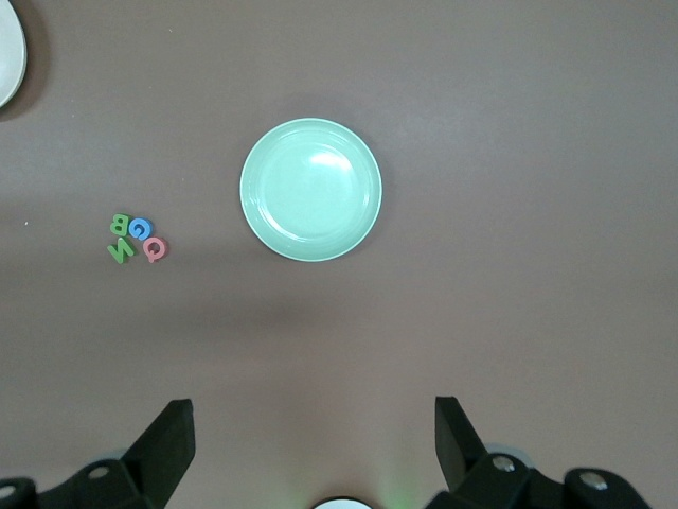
How far into the scene is the point at (315, 466), counting from the camera? I need it in meters.
Answer: 0.680 meters
Does the point at (68, 446) appear deeper in the image than the point at (201, 115)?
Answer: yep
From the camera, how far is the point at (498, 357)? I need it in meters.
Answer: 0.643 meters
Depth reading at the point at (164, 151)? I need it in meters.
Answer: 0.587 meters
